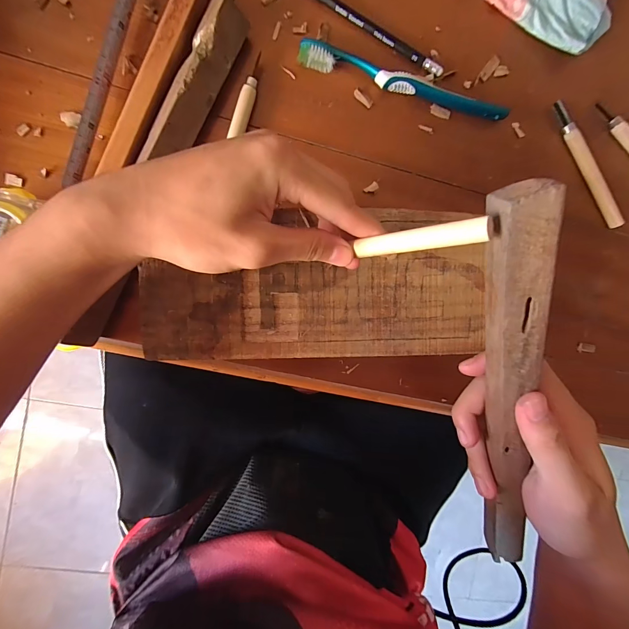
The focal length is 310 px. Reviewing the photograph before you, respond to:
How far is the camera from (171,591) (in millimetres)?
301

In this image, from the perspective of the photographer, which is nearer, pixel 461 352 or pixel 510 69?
pixel 461 352

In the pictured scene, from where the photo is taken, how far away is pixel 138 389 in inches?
14.27

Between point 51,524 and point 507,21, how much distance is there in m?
1.50

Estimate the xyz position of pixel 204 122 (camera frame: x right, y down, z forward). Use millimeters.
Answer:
(-87, -153, 249)

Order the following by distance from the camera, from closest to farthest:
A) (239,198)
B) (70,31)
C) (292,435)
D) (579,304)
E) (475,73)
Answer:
(239,198) < (70,31) < (475,73) < (579,304) < (292,435)

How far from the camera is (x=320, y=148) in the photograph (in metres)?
0.27

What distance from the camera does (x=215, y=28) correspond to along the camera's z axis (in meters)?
0.23

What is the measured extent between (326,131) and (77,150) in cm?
19.3

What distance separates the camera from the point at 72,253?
5.58 inches

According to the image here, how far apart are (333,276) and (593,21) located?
0.33 m

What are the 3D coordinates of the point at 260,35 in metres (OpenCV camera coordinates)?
(-0.045, -0.230, 0.259)

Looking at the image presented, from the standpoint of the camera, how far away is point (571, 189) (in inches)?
11.77

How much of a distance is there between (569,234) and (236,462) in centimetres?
43.3

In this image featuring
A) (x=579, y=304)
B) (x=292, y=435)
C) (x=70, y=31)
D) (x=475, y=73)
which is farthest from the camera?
(x=292, y=435)

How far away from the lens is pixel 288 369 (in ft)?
0.92

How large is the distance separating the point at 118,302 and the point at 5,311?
10.7cm

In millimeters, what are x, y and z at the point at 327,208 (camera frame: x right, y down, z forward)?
(7, -58, 172)

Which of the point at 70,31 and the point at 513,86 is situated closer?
the point at 70,31

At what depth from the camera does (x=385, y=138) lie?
0.28 m

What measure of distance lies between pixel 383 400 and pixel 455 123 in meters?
0.26

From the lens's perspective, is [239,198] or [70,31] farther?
[70,31]

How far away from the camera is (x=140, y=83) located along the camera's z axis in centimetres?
23.3
